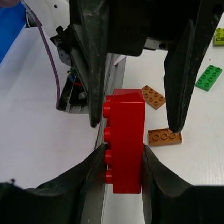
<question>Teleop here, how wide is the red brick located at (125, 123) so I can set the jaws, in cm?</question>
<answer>I'd say 2.3 cm.</answer>
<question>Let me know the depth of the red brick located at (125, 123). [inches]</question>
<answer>About 4.6 in.</answer>
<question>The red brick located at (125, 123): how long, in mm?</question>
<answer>68 mm or so.</answer>
